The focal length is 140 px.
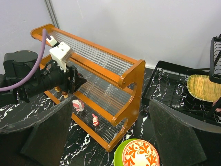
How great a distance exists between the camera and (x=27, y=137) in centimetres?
6.9

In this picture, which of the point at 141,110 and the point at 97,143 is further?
the point at 141,110

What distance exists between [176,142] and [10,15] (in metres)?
0.901

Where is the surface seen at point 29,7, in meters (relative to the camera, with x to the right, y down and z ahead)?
(-0.461, -0.432, 0.751)

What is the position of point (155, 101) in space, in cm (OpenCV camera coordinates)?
(4.2, 1.6, 12.9)

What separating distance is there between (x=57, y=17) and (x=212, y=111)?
0.991 m

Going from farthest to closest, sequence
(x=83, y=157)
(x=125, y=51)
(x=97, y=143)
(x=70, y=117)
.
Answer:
(x=125, y=51)
(x=97, y=143)
(x=83, y=157)
(x=70, y=117)

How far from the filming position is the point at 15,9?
69.0 centimetres

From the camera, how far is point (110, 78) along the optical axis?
34.0 centimetres

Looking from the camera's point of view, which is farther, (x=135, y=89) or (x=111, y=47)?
(x=111, y=47)

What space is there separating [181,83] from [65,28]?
2.702ft

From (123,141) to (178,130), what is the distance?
0.474 metres

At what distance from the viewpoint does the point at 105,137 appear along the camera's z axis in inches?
20.87

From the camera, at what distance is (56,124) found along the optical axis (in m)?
0.104

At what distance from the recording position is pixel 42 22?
0.840 m

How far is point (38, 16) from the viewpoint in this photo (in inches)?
31.82

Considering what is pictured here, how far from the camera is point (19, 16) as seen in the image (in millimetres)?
719

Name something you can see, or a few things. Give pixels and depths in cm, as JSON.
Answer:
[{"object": "pink-and-white toy", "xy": [78, 105], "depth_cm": 56.4}, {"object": "pink rabbit", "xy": [93, 119], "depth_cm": 52.7}, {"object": "black rack", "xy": [169, 79], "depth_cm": 73.5}]
